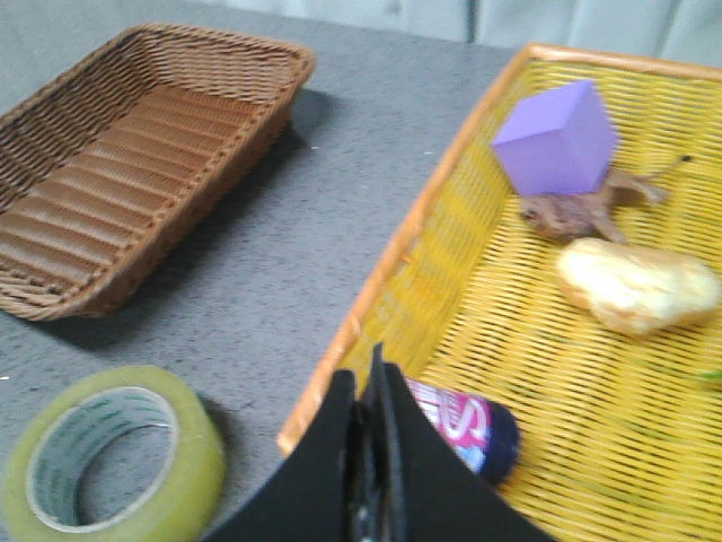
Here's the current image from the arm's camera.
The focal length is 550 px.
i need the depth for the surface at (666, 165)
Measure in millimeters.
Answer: 451mm
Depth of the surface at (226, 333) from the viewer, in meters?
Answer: 0.410m
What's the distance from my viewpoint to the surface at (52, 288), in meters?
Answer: 0.439m
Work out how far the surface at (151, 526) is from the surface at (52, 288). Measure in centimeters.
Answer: 23.4cm
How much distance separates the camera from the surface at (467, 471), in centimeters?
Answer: 7.6cm
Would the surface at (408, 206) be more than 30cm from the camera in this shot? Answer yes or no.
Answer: yes
